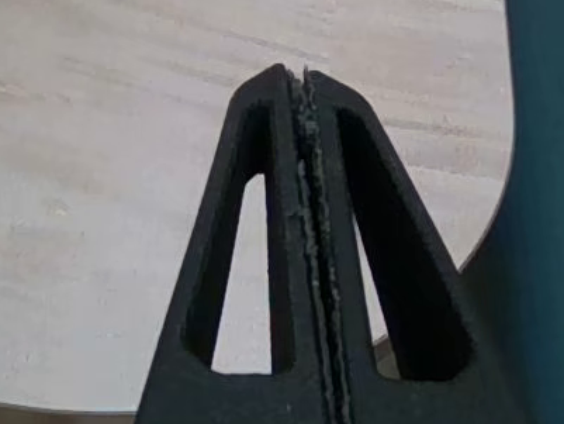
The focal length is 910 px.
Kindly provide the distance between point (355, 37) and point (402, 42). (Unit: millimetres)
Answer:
19 millimetres
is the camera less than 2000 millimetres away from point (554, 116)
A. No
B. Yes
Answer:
B.
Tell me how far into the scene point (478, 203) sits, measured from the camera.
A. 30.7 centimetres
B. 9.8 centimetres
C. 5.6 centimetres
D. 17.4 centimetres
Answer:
A.
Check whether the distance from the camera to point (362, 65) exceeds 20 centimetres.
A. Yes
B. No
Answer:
A.
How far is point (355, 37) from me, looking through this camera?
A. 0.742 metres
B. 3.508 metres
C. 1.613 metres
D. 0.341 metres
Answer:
D.
